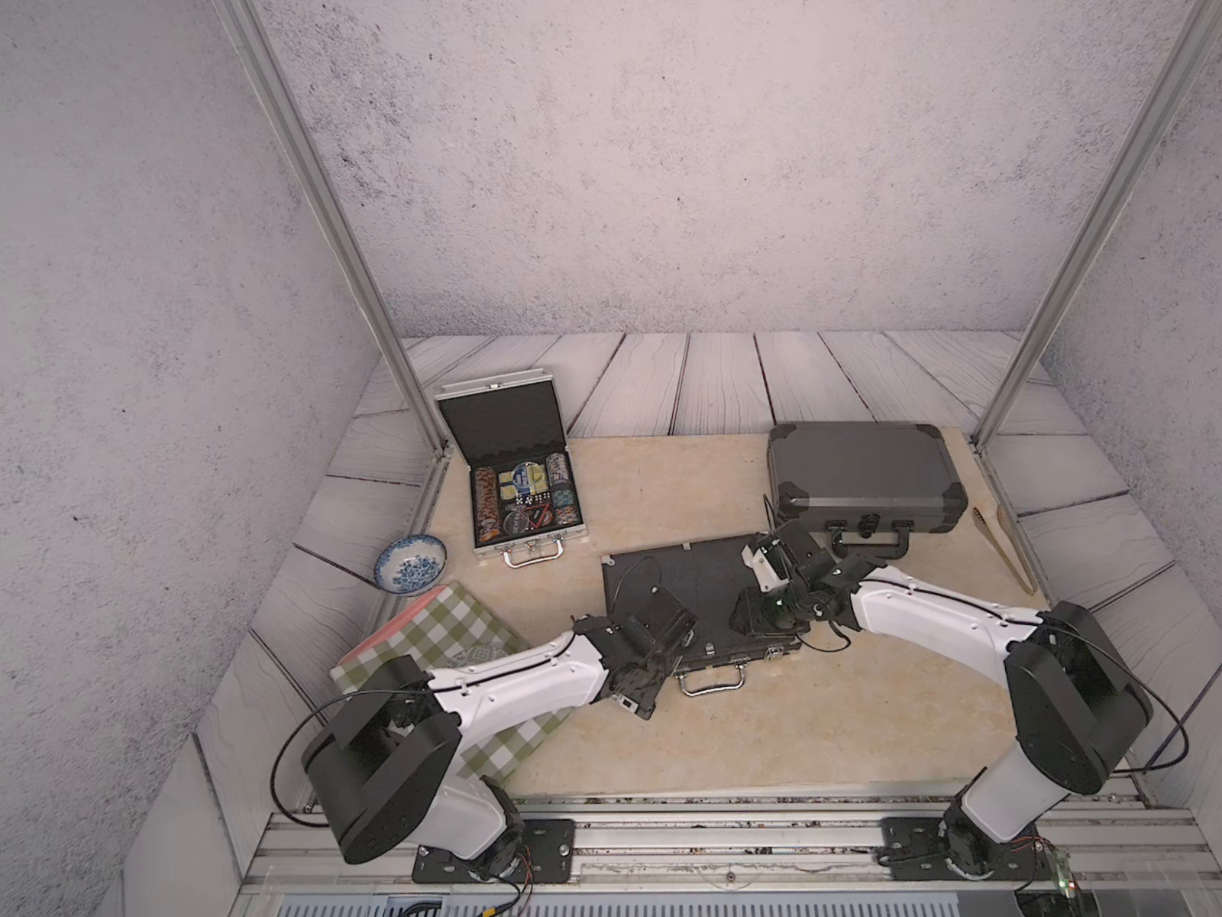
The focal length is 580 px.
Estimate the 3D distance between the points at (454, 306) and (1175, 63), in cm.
110.8
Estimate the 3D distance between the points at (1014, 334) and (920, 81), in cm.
49.9
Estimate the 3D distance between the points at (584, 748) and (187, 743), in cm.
46.2
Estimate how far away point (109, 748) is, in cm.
55.3
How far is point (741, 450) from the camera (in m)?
1.221
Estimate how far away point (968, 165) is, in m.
0.860
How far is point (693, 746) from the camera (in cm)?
84.0
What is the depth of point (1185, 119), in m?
0.765
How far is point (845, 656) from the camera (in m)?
0.920
